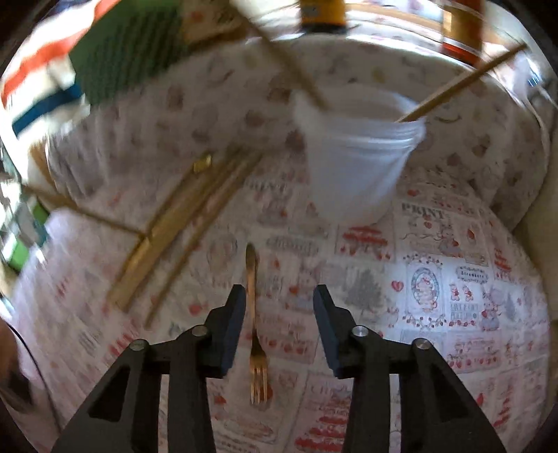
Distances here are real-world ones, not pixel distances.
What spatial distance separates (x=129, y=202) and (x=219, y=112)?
17.8cm

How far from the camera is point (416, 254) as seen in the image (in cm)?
15.9

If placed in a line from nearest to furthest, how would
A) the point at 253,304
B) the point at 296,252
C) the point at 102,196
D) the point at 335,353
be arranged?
the point at 335,353 → the point at 253,304 → the point at 296,252 → the point at 102,196

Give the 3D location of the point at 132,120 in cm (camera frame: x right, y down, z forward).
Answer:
(-22.6, -17.7, 23.6)

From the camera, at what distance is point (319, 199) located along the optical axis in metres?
0.182

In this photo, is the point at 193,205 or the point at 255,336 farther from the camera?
the point at 193,205

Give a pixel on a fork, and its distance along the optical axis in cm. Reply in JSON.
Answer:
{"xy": [258, 361], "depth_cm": 12.7}

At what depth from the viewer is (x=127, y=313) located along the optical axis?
0.153m

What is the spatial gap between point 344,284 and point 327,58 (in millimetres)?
210

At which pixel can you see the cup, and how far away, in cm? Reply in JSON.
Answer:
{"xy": [359, 160], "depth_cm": 12.1}

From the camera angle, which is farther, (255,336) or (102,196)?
(102,196)

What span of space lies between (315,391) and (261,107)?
0.271 metres

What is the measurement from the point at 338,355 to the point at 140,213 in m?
0.268

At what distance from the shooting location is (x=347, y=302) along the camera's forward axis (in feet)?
0.473

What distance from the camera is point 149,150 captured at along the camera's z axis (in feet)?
0.953

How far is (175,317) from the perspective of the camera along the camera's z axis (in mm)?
150

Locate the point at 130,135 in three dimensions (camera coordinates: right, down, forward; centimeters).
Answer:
(-24.3, -16.4, 26.1)

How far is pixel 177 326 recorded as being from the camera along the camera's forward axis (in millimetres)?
145

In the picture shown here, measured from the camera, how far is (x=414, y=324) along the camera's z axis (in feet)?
0.410
